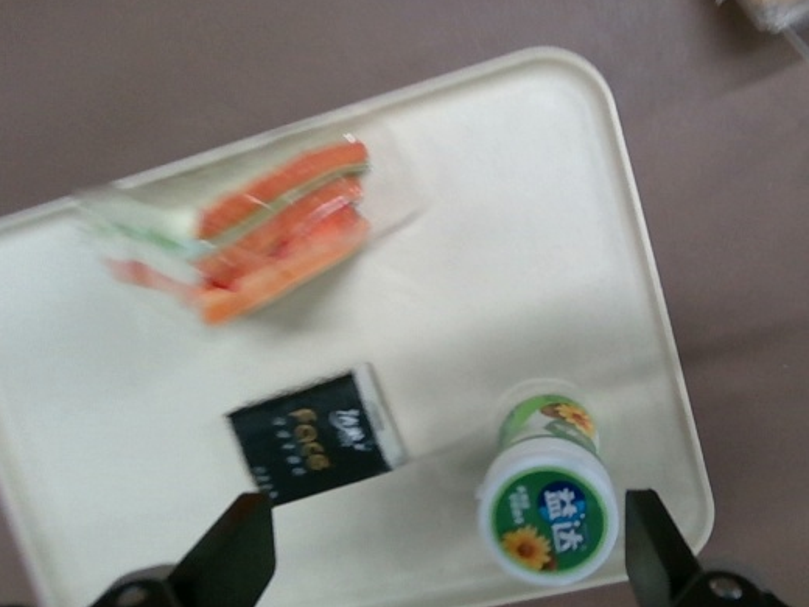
Input: how much further forward from the fingertips to the tray @ (501, 212)
(A) 4.0 in
(B) 6.1 in
(C) 9.2 in
Output: B
Input: Is the gum @ (548, 508) beyond where the jaws end up after a 5 in advance along their pointing direction?
(A) No
(B) Yes
Output: A
Input: How much should the hand move up or down, in its own frame, to line up with the gum @ (548, 508)?
(A) 1.5 in down
(B) 1.5 in up
Output: A
Input: left/right distance from the fingertips to the tray @ (501, 212)
I need it in inches.
Output: 0.5 in right
Input: left or right to line up w/ the gum @ (548, 508)?
(A) left
(B) right
Output: B
